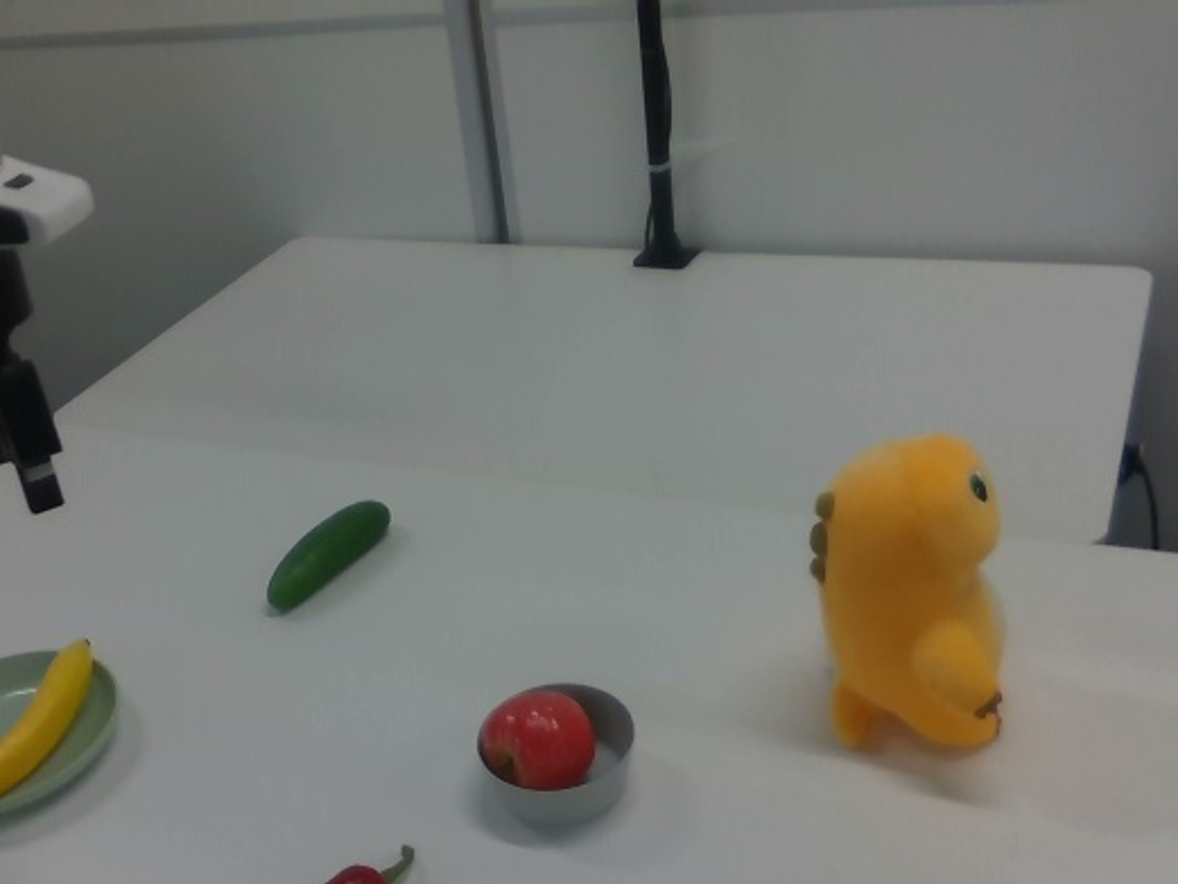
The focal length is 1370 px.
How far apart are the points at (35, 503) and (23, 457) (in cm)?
4.9
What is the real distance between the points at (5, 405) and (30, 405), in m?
0.015
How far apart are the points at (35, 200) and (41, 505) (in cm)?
19.3
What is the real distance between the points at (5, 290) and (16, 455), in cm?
9.9
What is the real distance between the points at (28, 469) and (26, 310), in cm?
9.7
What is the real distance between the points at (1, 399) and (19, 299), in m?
0.068
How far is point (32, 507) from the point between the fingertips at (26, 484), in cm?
5.0
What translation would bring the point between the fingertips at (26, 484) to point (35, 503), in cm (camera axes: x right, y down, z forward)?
2.0, 1.3, -4.5
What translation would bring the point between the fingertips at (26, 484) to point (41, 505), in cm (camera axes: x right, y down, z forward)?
2.5, 1.5, -4.8
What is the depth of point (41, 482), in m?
0.857
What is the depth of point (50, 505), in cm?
86.8
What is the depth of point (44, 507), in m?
0.866
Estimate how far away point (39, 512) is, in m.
0.871
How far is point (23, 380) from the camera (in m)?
0.815
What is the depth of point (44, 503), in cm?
86.3
